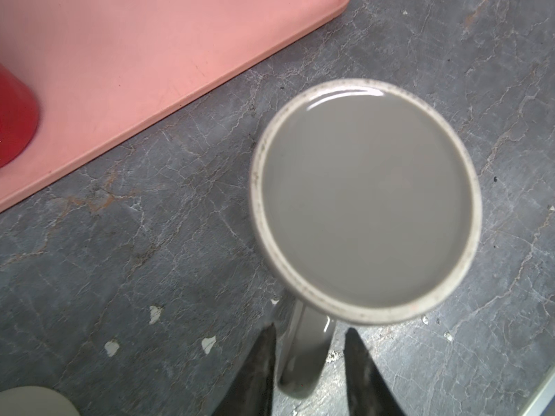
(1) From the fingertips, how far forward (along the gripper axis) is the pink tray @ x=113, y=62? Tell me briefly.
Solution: Around 164 millimetres forward.
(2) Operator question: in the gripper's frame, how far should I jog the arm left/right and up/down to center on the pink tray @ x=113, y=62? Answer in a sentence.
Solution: The alignment correction needed for the pink tray @ x=113, y=62 in the gripper's frame is 162 millimetres to the left and 100 millimetres up.
